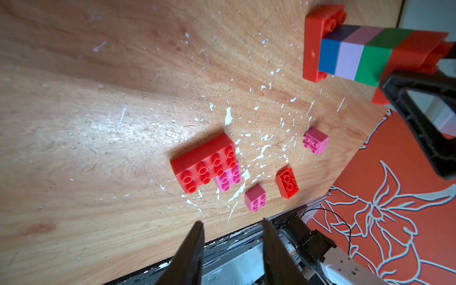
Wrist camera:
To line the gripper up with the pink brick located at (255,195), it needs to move 4.2 centimetres right.
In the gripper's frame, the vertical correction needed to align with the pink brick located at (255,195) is 11.1 centimetres down.
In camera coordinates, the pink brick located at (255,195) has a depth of 26.5 centimetres.
